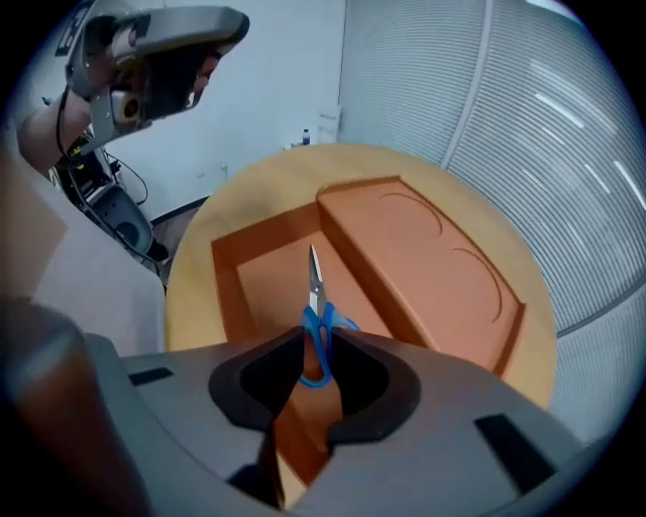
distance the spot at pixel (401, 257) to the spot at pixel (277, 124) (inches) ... 69.0
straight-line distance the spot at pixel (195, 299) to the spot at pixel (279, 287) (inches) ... 4.5
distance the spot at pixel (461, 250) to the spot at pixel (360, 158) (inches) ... 17.8
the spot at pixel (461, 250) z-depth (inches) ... 5.3
